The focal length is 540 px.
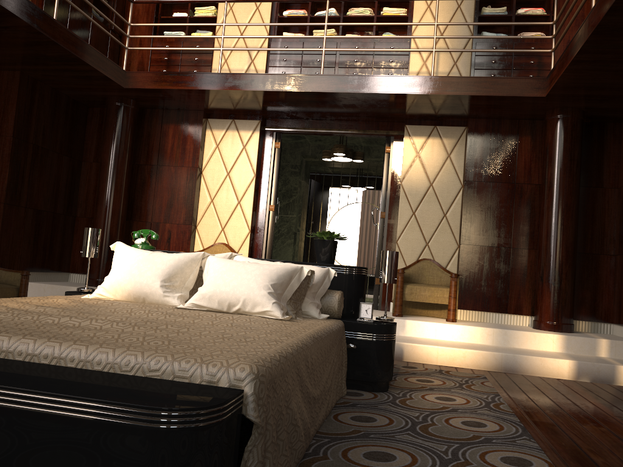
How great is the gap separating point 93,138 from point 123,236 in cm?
122

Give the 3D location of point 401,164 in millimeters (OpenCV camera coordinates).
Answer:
(912, -702, 5485)

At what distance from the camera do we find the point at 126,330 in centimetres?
166

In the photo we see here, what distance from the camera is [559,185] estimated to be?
4624 millimetres

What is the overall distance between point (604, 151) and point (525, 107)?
2.95ft

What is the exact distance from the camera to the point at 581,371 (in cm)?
380

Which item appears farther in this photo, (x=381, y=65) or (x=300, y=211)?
(x=300, y=211)

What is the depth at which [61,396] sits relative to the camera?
1060mm

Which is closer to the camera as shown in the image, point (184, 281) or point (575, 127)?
point (184, 281)

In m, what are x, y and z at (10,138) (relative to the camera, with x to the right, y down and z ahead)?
(-2.71, -0.85, 4.87)

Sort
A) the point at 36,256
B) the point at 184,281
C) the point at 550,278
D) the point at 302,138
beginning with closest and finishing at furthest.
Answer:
the point at 184,281, the point at 550,278, the point at 36,256, the point at 302,138

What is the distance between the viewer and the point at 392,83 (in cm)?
469

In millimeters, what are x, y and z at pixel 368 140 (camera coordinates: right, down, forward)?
(720, -1162, 6758)

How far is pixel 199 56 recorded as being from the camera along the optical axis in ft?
19.4

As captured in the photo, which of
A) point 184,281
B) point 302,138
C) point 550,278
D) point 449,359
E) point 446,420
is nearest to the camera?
point 446,420

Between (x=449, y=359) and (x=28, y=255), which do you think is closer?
(x=449, y=359)

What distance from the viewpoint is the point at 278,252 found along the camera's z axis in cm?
715

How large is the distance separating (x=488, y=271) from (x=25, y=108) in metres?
4.56

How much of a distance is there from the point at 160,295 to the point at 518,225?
3.64 metres

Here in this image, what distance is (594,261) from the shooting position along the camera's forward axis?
16.0 ft

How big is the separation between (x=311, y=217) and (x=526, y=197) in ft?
10.3

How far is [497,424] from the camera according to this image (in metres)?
2.39

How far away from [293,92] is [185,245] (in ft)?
6.40
